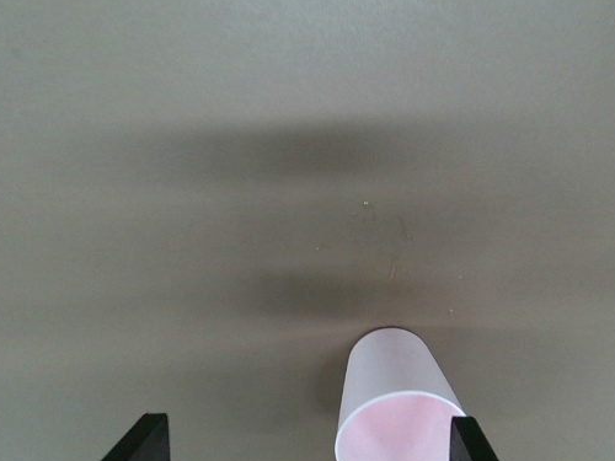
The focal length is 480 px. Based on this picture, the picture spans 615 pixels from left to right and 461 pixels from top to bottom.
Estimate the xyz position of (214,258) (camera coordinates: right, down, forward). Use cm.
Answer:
(-5.7, 1.8, 30.2)

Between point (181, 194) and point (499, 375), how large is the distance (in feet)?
0.812

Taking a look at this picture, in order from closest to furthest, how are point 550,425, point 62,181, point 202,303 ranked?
point 62,181, point 202,303, point 550,425

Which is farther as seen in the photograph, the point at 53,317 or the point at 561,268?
the point at 53,317

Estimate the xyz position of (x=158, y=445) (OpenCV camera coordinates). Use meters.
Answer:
(-0.045, 0.064, 0.143)

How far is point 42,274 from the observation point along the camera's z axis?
12.23 inches

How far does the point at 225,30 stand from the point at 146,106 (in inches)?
2.38

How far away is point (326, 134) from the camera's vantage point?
27.2 centimetres

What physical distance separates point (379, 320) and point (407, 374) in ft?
0.211

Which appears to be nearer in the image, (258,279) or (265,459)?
(258,279)

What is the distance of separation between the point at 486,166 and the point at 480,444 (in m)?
0.188

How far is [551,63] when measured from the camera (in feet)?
0.830

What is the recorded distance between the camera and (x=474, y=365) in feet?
1.063

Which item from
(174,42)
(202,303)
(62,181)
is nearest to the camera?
(174,42)

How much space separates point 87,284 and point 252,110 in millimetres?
155

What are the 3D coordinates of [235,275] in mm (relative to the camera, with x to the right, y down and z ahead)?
(-45, 29, 306)

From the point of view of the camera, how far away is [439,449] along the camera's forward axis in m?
0.271

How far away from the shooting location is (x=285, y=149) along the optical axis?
0.906 ft

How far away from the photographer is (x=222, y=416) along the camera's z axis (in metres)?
0.347

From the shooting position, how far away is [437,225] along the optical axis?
0.288m

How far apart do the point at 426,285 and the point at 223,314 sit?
0.439ft

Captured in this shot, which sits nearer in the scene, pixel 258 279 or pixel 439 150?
pixel 439 150

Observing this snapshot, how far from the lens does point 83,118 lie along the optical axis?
27.5cm
